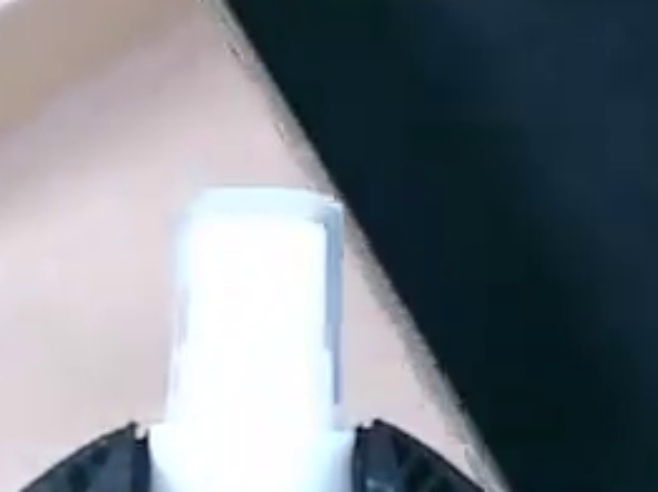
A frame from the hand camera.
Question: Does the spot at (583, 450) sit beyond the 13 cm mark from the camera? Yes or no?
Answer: Yes.

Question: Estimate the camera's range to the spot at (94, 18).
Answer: About 21.8 cm.

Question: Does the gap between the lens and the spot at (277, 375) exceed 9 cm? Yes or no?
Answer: Yes.

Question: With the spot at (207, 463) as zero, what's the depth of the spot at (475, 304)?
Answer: About 10.1 cm.

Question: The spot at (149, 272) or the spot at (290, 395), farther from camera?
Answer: The spot at (149, 272).

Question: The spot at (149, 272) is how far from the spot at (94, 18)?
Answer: About 5.2 cm.

